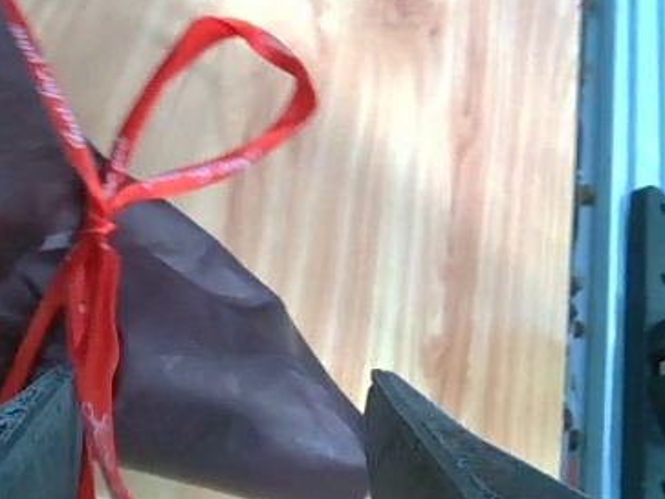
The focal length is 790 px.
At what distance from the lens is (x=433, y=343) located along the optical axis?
28.1 centimetres

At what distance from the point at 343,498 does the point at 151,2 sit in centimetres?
15.6

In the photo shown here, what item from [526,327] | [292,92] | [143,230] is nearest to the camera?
[143,230]

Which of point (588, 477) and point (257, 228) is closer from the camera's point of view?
point (257, 228)

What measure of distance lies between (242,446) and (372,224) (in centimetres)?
13.1

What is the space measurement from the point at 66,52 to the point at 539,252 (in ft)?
0.693

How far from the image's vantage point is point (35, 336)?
0.145 metres

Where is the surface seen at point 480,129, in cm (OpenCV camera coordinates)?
(5.9, -4.9, 34.0)

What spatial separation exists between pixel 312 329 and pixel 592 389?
0.165 m

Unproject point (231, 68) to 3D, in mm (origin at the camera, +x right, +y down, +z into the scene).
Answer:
(-33, -57, 253)

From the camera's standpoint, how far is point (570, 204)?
37.0 cm

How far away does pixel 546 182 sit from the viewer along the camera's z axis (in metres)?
0.364

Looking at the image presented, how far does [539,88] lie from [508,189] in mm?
70

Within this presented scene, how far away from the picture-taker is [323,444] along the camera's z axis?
0.169 meters

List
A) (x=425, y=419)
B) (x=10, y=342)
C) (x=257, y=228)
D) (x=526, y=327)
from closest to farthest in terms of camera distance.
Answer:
1. (x=425, y=419)
2. (x=10, y=342)
3. (x=257, y=228)
4. (x=526, y=327)

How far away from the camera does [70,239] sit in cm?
15.2

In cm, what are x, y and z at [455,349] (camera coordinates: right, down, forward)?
(4.2, 3.6, 28.8)

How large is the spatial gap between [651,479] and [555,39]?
0.211 meters

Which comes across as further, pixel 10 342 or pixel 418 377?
pixel 418 377

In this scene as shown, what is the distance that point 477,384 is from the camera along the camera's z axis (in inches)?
11.42

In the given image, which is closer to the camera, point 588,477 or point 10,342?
point 10,342

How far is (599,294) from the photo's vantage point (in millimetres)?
376

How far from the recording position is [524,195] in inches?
13.69
